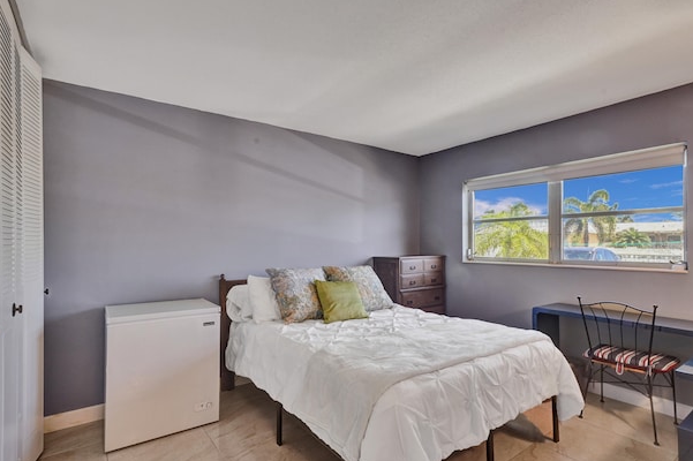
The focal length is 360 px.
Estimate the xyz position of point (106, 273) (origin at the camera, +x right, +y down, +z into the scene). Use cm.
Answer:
(-179, 32, 263)

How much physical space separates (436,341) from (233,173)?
2.22m

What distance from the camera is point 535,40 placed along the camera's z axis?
2.05 m

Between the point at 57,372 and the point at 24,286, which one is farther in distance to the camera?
the point at 57,372

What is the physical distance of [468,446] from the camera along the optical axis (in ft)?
5.63

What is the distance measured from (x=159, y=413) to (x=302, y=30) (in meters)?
2.50

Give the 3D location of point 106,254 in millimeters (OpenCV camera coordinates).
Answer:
(-1793, 175, 2634)

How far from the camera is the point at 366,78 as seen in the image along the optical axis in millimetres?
2504

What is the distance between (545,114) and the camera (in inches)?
127

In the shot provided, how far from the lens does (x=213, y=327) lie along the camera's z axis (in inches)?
100

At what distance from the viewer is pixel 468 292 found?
4.10m

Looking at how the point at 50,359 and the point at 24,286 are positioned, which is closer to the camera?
the point at 24,286

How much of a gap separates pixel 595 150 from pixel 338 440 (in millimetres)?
3110

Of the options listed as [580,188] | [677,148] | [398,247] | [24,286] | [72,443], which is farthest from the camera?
[398,247]

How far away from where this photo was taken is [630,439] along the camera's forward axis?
7.75ft

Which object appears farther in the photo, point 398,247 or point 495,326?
point 398,247

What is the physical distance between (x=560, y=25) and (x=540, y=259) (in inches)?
90.9

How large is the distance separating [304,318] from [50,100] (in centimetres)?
239

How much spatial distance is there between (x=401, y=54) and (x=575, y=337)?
284 centimetres

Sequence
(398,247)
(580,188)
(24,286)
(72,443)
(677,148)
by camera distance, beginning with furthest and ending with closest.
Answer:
1. (398,247)
2. (580,188)
3. (677,148)
4. (72,443)
5. (24,286)

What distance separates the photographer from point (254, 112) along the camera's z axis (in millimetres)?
3122

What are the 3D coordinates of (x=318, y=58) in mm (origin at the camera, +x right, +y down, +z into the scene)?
(-174, -1067, 2218)

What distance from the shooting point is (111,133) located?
2677mm
